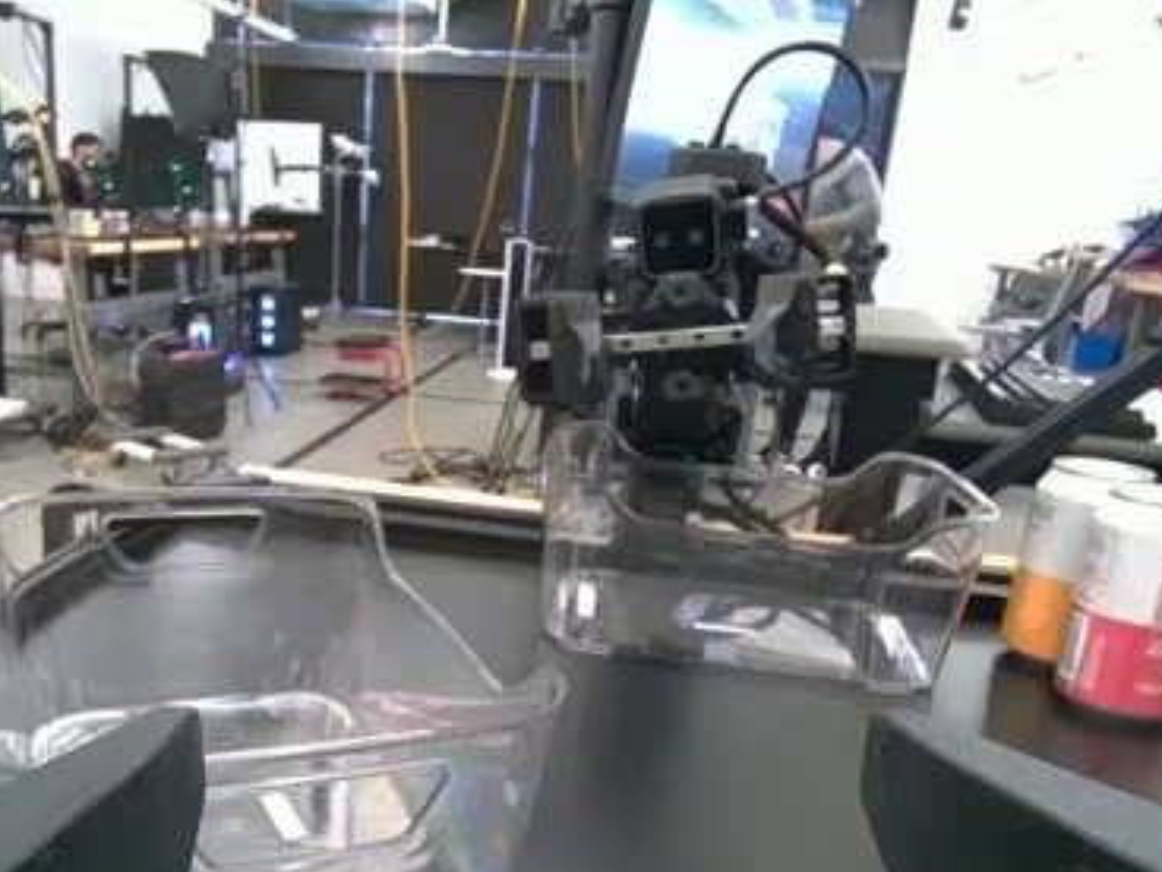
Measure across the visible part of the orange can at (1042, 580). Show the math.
Physical size ≈ 12.7 cm
Edges: (1007, 647), (1106, 463)
Size in pixels = √((1106 - 1007)² + (647 - 463)²) = 209 px
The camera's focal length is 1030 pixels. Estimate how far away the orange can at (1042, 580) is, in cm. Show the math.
Distance from the camera = focal length · physical size / size in pixels = 1030 · 12.7 / 209 = 62.6 cm
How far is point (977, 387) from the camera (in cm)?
112.2
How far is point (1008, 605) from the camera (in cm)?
66.3
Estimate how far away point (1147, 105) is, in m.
3.670
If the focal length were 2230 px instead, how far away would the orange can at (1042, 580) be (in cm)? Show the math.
Distance from the camera = focal length · physical size / size in pixels = 2230 · 12.7 / 209 = 135.5 cm
